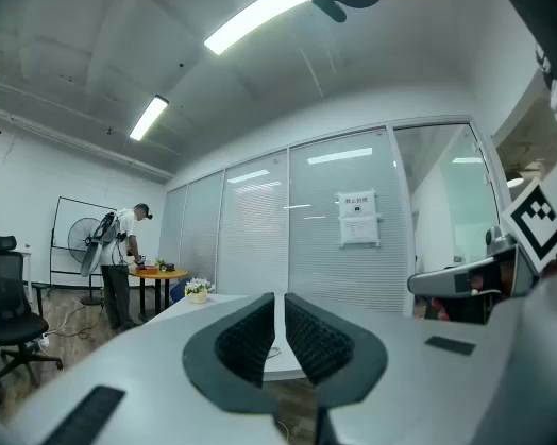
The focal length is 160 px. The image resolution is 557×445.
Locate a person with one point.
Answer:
[121, 263]

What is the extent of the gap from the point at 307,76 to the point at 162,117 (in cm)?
304.8

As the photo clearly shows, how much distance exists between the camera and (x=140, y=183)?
318.6cm

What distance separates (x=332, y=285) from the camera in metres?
1.399

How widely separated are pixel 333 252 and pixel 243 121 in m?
2.493

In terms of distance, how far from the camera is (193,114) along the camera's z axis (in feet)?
8.711

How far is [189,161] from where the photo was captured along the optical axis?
10.435ft

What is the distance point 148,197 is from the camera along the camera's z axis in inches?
131.70

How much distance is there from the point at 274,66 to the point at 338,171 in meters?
1.922

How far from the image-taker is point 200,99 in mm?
2329

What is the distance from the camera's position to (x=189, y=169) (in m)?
3.109

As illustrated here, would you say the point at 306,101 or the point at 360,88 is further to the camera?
the point at 306,101

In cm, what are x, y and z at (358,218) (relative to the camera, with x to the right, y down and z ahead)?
(72.0, -3.3, 135.4)

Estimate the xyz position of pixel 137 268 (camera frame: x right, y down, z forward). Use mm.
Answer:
(-2111, 718, 1930)

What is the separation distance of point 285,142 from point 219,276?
6.674 feet

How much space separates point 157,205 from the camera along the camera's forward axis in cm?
355.1

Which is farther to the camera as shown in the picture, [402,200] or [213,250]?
[213,250]

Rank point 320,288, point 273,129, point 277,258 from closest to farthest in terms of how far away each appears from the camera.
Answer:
1. point 320,288
2. point 277,258
3. point 273,129
